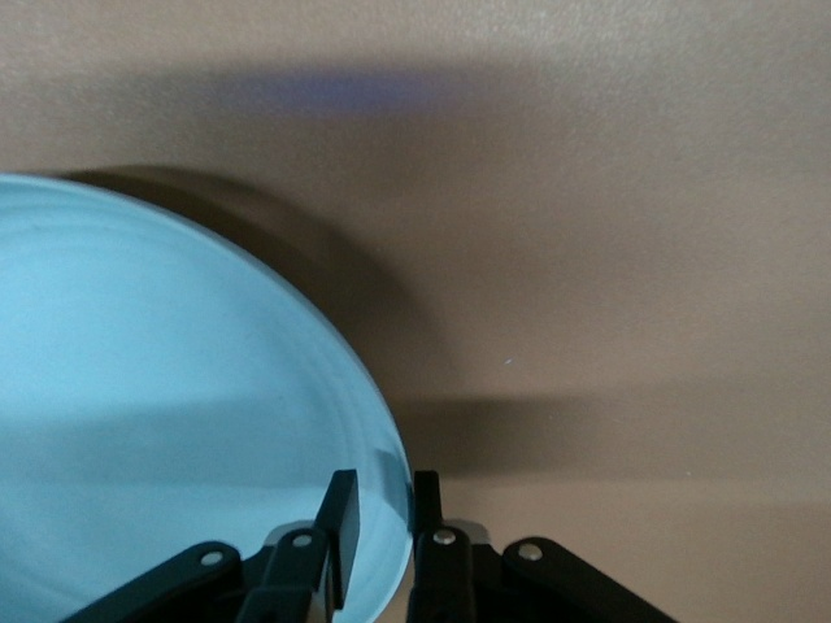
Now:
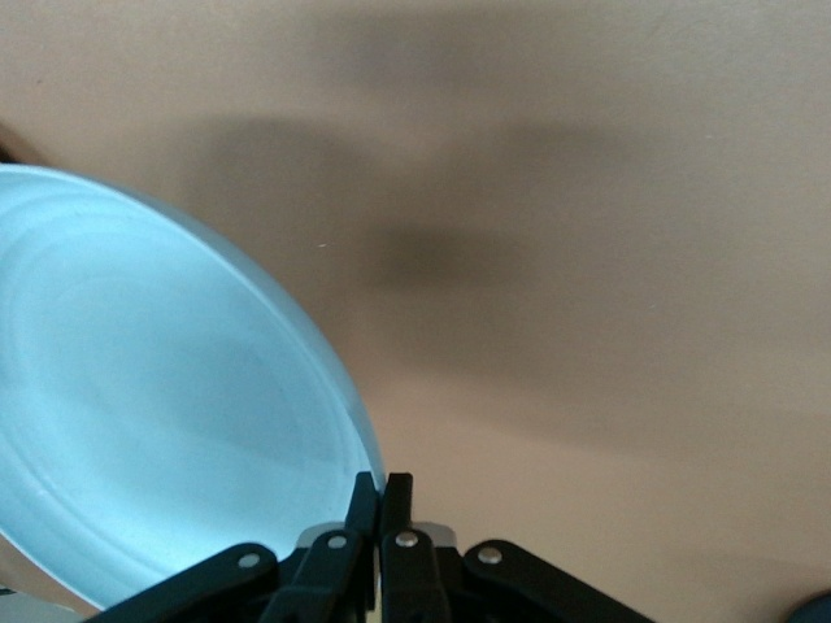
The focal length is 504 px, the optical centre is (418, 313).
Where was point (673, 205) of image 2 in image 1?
[499, 176]
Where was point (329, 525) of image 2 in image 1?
on the gripper
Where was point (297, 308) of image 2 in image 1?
moved
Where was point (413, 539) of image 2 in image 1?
on the gripper
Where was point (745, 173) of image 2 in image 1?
[613, 98]
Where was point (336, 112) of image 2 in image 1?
out of view
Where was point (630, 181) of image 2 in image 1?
[413, 136]
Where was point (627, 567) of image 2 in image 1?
out of view
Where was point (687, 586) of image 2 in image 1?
out of view
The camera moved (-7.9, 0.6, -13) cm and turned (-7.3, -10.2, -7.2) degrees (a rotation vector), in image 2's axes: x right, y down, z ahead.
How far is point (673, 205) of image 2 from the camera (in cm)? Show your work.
In image 1: (499, 176)
Lens distortion: small
Without the rotation = (499, 176) rotated by (7.3, 10.2, 7.2) degrees = (623, 114)
Parallax in y = 114 − 205 = -91 px
Pixels from centre = 114 − 313 = -199 px
Depth = (focal length × move down − pixels from centre × move ahead) / parallax = (504 × 0.6 − (-199) × (-13)) / (-91) = (302.4 − 2587) / (-91) = -2284.6 / (-91) = 25.1 cm
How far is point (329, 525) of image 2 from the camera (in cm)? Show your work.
In image 1: it moves with the camera, so can't triangulate
Estimated depth ≈ 13.0 cm
